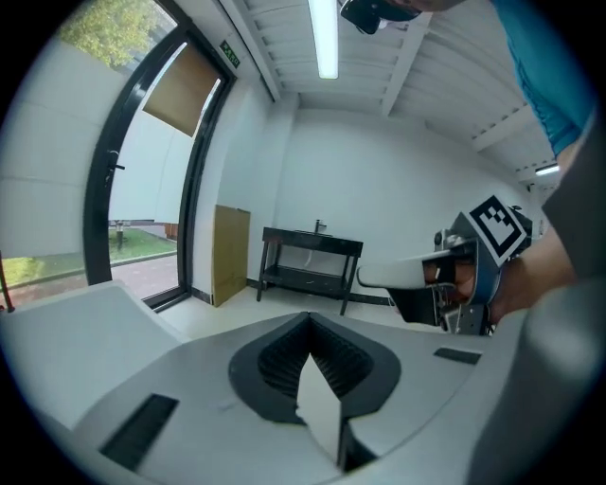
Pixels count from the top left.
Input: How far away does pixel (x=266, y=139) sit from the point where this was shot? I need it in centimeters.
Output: 169.8 cm.
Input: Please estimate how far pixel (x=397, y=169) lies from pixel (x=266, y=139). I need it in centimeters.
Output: It's about 184.1 cm.
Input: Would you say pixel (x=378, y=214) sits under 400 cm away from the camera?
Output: Yes.
